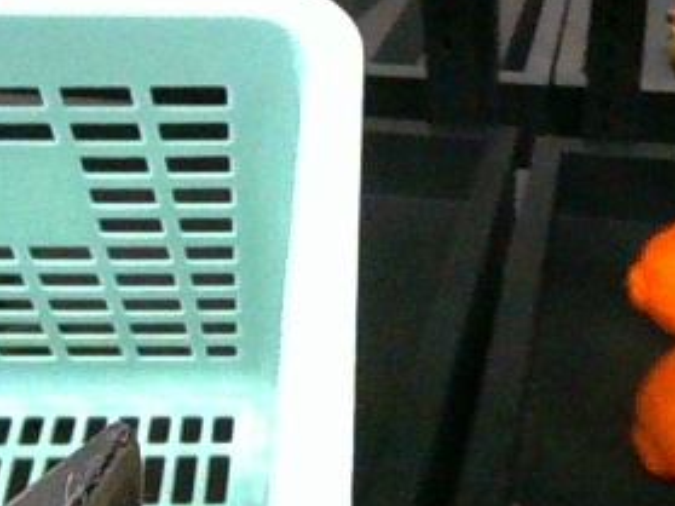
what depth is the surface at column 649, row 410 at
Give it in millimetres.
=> Roughly 557 millimetres.
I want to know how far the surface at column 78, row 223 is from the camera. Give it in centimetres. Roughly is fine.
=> 38 centimetres from the camera.
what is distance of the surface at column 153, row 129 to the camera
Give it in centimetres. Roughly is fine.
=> The surface at column 153, row 129 sits about 34 centimetres away.
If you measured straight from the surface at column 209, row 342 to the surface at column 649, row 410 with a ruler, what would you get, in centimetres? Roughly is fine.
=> Around 28 centimetres.
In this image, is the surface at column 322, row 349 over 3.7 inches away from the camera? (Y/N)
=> Y
